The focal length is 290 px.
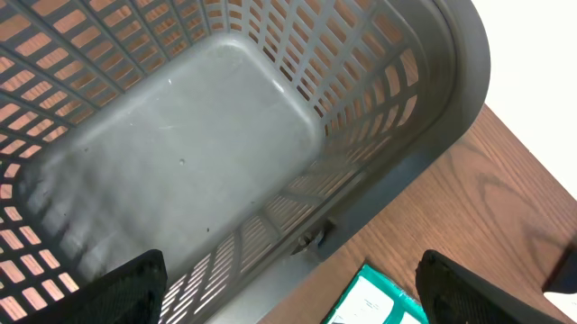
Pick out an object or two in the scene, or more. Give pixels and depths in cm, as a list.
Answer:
- grey basket (180,162): 40.2 cm
- green packet (379,301): 40.8 cm

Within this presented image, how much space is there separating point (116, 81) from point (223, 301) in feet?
1.085

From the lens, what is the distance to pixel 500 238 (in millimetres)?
455

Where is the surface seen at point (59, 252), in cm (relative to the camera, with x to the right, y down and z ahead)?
(-29.0, 11.3, 36.2)

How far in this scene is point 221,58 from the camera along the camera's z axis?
0.428 metres

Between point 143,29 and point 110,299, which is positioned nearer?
point 110,299

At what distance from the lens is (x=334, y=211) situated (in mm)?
160

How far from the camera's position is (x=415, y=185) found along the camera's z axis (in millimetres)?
452

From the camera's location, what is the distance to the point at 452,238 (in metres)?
0.446

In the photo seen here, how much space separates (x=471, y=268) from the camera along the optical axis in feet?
1.453

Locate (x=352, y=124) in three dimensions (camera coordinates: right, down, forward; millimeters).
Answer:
(78, -48, 370)

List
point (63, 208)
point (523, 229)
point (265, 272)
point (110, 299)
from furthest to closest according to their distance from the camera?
point (523, 229), point (63, 208), point (265, 272), point (110, 299)

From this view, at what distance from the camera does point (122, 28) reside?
0.308 m

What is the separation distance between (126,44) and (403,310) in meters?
0.492

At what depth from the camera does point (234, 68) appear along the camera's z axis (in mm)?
429

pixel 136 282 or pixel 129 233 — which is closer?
pixel 136 282

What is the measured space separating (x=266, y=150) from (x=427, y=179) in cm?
25.5

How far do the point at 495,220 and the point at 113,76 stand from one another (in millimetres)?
585
